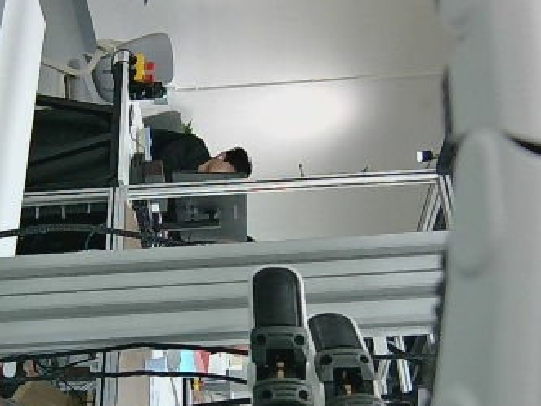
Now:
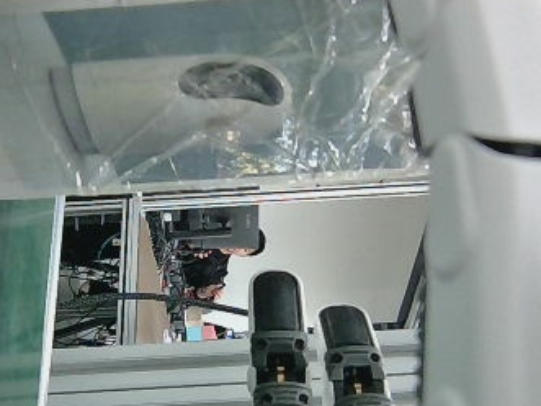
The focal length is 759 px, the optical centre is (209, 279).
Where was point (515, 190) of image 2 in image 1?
moved
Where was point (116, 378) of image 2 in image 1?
[49, 282]
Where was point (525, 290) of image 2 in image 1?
moved
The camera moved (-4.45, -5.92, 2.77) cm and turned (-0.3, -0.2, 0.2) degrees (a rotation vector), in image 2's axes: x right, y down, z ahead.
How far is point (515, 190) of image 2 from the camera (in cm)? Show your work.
Same point in image 1: it moved, so can't triangulate
Estimated depth ≈ 8.1 cm
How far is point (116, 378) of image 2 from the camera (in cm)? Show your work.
Same point in image 1: (49, 282)
Lens distortion: small
Without the rotation = (49, 282) rotated by (0.3, 0.2, -0.2) degrees = (52, 279)
Parallax in y = 279 - 378 = -99 px
Pixels from centre = 279 - 279 = 0 px
Depth = (focal length × move down - pixels from centre × move ahead) / parallax = (759 × (-5.92) - 0 × 2.77) / (-99) = (-4493.28 - 0) / (-99) = -4493.28 / (-99) = 45.4 cm
